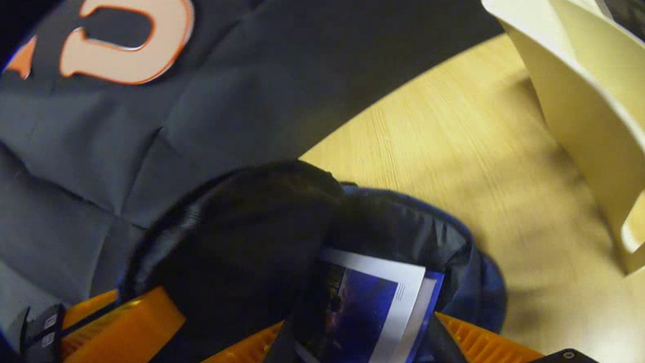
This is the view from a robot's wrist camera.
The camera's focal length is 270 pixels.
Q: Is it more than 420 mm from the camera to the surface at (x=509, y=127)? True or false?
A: False
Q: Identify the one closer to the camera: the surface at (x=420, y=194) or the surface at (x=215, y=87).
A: The surface at (x=420, y=194)
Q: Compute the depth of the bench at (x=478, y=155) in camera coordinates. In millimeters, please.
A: Approx. 272 mm
